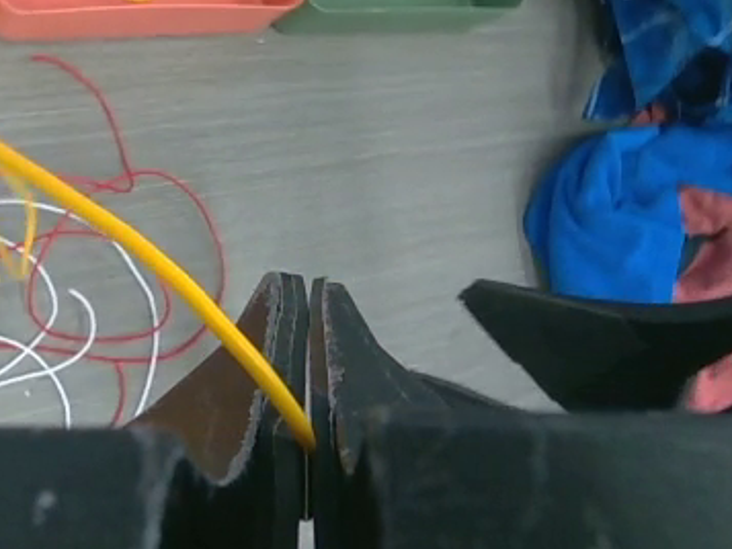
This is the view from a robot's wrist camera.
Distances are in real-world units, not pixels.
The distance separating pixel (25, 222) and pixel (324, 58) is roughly 23.2 cm.
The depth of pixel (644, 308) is 32.5 cm.
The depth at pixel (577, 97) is 68.2 cm.
